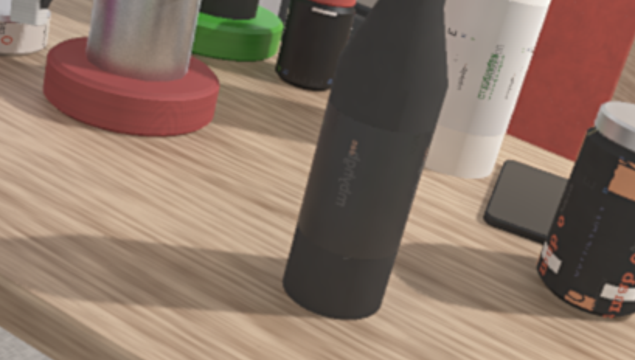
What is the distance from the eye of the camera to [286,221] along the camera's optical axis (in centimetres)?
56.1

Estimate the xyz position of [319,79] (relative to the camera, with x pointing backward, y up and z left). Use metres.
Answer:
(-0.809, 0.097, -0.002)

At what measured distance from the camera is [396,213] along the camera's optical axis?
0.448m

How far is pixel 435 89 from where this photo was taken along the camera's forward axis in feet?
1.380

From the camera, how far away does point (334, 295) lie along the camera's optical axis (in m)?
0.462

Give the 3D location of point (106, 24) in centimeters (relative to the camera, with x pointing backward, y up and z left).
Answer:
(-62.3, 11.3, 15.1)

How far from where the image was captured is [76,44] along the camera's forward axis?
67.4 centimetres

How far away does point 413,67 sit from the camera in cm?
41.2

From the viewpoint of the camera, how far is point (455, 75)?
67.2 centimetres

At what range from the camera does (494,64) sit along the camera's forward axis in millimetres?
662

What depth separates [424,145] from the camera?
17.18 inches
